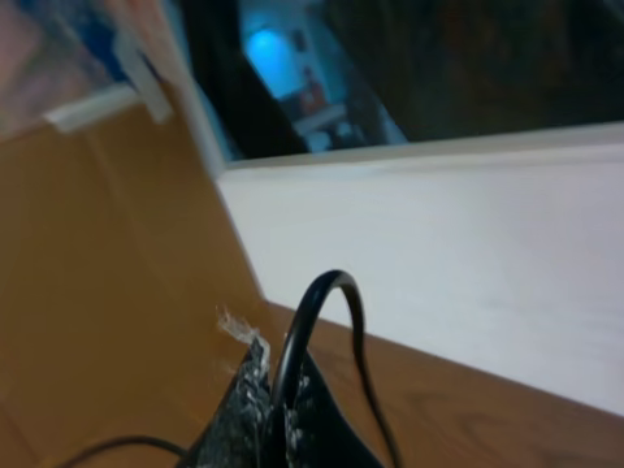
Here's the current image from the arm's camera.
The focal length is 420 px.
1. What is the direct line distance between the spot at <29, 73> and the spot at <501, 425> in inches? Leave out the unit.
38.7
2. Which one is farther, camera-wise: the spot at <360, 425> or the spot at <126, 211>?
spot at <126, 211>
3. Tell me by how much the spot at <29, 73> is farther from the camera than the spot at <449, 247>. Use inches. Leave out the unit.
3.9
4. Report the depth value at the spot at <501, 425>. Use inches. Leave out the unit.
24.5
